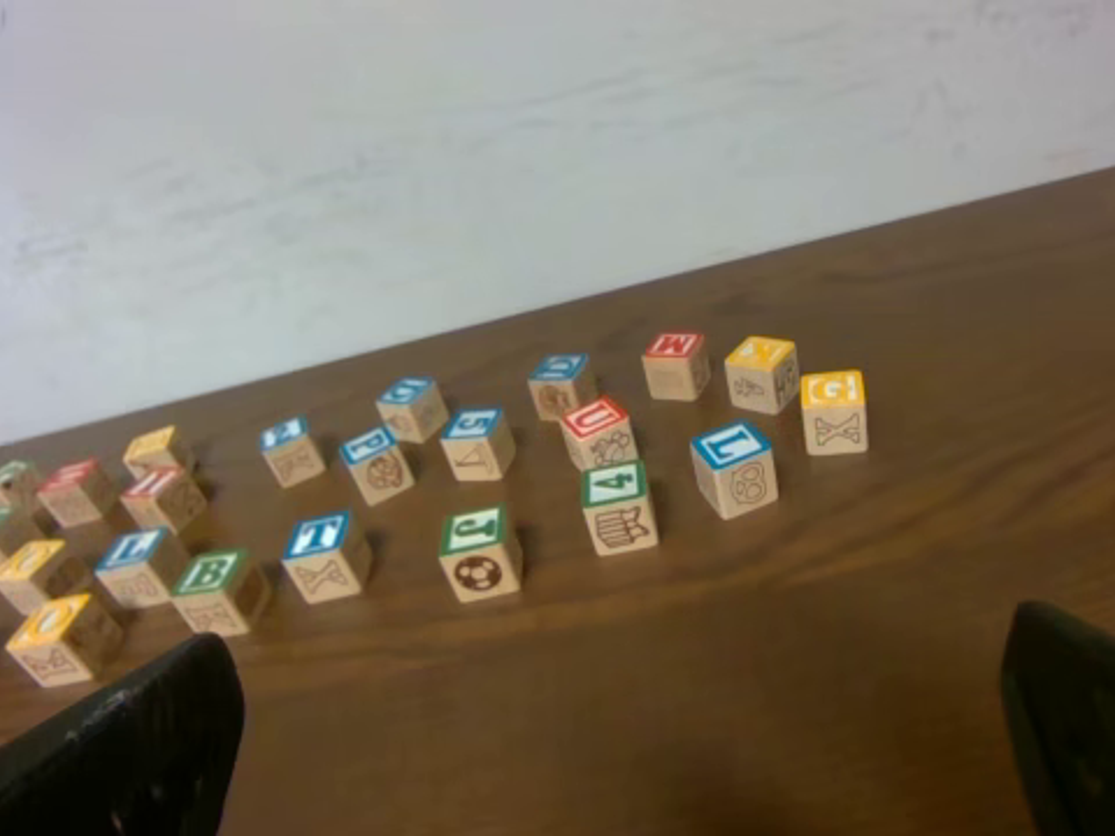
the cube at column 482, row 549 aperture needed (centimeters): 3.5
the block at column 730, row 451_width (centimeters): 3.6
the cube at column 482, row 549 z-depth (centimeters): 33.7
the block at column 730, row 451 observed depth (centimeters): 35.0
